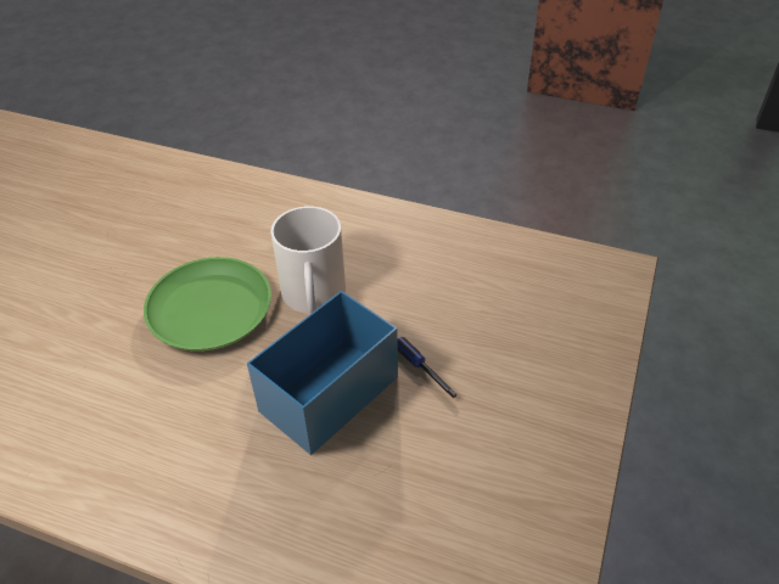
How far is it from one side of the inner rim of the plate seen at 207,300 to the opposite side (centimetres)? 15.1 centimeters
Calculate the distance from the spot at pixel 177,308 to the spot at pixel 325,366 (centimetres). 21.7 centimeters
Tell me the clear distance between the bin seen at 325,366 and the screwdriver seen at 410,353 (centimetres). 2.1 centimeters
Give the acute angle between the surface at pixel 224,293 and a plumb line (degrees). 90°
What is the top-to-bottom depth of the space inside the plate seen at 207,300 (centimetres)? 1.6 centimeters
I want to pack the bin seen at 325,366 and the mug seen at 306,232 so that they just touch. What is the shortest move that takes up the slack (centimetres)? 3.3 centimeters
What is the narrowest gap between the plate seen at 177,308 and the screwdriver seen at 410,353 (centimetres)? 16.4 centimeters
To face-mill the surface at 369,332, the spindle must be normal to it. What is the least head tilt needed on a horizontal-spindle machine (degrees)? 0°
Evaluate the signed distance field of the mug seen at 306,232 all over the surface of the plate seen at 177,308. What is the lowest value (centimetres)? 1.2 centimeters
